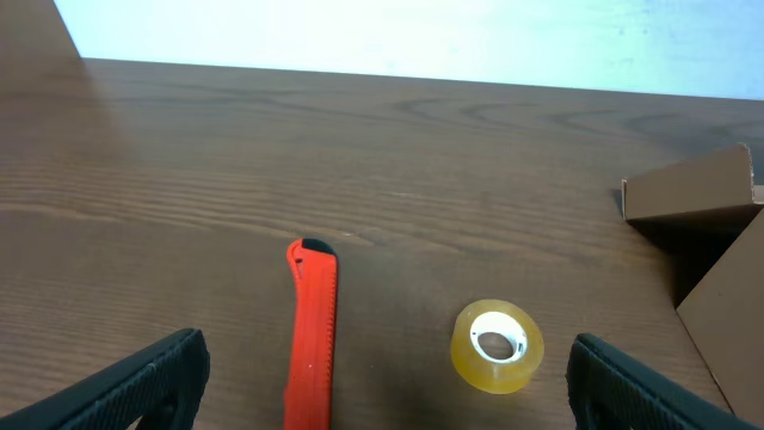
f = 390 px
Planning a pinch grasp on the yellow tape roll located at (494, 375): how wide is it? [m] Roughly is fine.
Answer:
0.05 meters wide.
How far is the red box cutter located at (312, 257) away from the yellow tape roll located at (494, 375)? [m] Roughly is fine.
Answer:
About 0.14 meters.
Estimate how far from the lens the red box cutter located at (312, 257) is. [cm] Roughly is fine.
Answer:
About 28 centimeters.
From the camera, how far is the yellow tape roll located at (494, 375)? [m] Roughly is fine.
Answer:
Maybe 0.22 meters.
